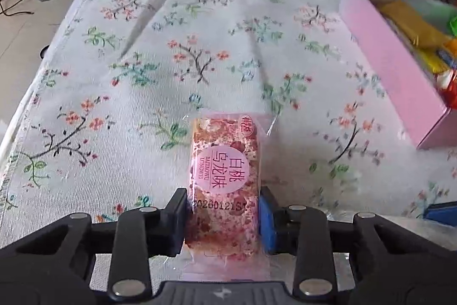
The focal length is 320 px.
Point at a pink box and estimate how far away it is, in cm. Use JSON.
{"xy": [395, 70], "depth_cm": 23.9}
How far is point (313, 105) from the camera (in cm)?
23.0
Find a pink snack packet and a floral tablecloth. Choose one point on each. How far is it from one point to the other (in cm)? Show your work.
Pink snack packet: pixel (225, 173), depth ~ 13.8 cm
Floral tablecloth: pixel (156, 70), depth ~ 23.9 cm
Gap in the image plane ~ 8.0 cm
Depth gap = 23.9 - 13.8 = 10.1 cm
Distance = sqrt(gap in the image plane**2 + depth gap**2) = sqrt(8.0**2 + 10.1**2) = 12.9 cm
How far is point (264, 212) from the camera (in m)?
0.118
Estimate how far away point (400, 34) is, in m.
0.262
